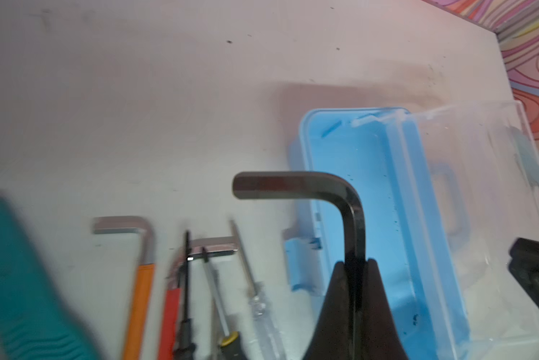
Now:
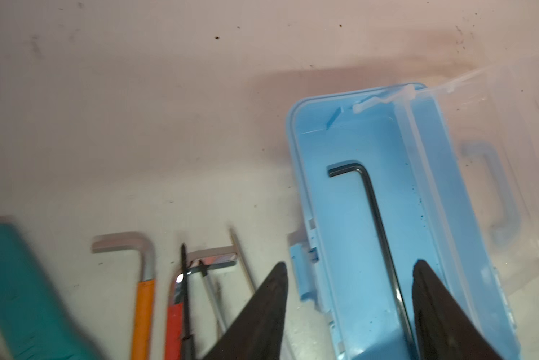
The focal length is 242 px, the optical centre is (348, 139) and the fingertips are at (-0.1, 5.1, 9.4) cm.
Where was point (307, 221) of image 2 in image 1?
[313, 214]
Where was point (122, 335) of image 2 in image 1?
[117, 318]
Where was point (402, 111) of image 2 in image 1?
[394, 130]
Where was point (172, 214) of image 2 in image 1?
[175, 202]
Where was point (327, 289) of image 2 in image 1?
[328, 273]
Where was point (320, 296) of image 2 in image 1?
[322, 279]
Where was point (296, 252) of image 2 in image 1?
[291, 246]
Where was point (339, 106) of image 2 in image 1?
[340, 119]
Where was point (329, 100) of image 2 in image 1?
[335, 113]
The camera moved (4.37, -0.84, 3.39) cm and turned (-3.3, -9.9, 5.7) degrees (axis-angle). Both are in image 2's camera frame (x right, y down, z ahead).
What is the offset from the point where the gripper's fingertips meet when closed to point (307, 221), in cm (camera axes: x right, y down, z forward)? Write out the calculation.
In image 1: (313, 214)
Lens distortion: small
Corrected for the turn = (313, 214) rotated by (3.3, 9.9, -5.7) degrees = (362, 199)
Shift in x = 362 - 307 = 55 px
Pixels from centre = 362 - 348 = 14 px
Depth = (focal length * move right - pixels from centre * move ahead) / shift = (242 * 4.37 - 14 * 3.39) / 55 = (1057.54 - 47.46) / 55 = 1010.08 / 55 = 18.4 cm
Right of the camera ≈ -3.1 cm
Down from the camera ≈ 5.8 cm
Offset = (right, down, depth) - fingertips = (-3.1, 5.8, 18.4) - (-0.1, 5.1, 9.4) = (-3.0, 0.7, 9.0) cm
Would closing now pinch that exact spot? no
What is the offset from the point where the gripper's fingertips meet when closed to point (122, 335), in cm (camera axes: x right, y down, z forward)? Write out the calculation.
In image 1: (117, 318)
Lens distortion: small
Corrected for the turn = (117, 318) rotated by (3.3, 9.9, -5.7) degrees = (207, 294)
Shift in x = 207 - 122 = 85 px
Pixels from centre = 207 - 348 = -141 px
Depth = (focal length * move right - pixels from centre * move ahead) / shift = (242 * 4.37 - (-141) * 3.39) / 85 = (1057.54 - (-477.99)) / 85 = 1535.53 / 85 = 18.1 cm
Right of the camera ≈ -16.9 cm
Down from the camera ≈ 13.7 cm
Offset = (right, down, depth) - fingertips = (-16.9, 13.7, 18.1) - (-0.1, 5.1, 9.4) = (-16.8, 8.6, 8.7) cm
Would closing now pinch that exact spot? no
